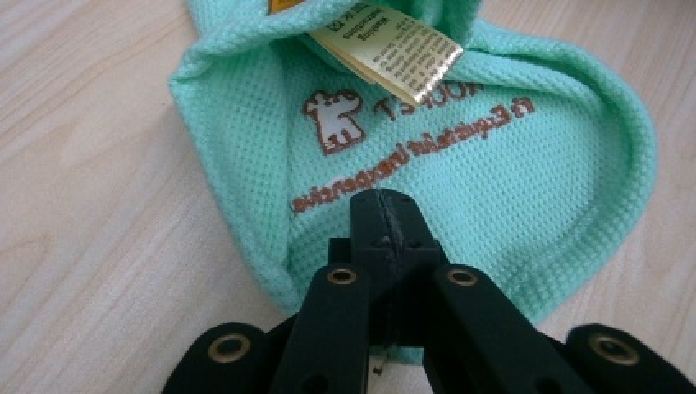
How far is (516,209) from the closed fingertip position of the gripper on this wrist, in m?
0.05

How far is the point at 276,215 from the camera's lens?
0.09 m

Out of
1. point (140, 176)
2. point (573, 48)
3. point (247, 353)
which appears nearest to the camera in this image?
point (247, 353)

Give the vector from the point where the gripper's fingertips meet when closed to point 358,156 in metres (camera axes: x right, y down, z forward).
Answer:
(-0.006, -0.021, 0.006)

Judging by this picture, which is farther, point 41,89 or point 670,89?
point 670,89

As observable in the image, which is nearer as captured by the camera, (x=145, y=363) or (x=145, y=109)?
(x=145, y=363)

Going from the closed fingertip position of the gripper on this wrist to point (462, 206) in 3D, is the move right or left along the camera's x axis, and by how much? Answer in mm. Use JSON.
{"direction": "right", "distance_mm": 23}

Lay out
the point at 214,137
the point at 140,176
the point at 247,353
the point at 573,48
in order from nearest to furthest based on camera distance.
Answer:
the point at 247,353, the point at 214,137, the point at 140,176, the point at 573,48

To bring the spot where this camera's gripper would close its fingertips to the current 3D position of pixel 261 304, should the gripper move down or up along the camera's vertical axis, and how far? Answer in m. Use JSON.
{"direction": "down", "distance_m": 0.022}

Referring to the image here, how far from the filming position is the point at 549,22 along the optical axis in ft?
0.49

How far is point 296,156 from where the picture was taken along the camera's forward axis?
101 millimetres

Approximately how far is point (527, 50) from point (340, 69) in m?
0.07

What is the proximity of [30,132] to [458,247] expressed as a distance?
137mm

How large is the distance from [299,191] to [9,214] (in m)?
0.09

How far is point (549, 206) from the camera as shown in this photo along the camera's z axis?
123mm

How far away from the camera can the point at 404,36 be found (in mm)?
99

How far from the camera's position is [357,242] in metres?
0.08

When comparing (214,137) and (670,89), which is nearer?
(214,137)

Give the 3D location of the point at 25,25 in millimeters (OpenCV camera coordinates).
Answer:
(-112, -60, 124)

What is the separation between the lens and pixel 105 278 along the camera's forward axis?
0.10 meters

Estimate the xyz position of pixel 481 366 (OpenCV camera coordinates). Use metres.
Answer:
(0.019, 0.024, 0.051)

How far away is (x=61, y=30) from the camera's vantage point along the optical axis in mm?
125

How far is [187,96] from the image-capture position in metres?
0.09

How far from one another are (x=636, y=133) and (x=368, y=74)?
4.10 inches

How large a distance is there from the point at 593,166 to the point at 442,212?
0.07 meters

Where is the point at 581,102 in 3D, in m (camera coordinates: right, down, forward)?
(0.089, -0.036, 0.134)

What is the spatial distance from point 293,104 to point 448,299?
0.07 m
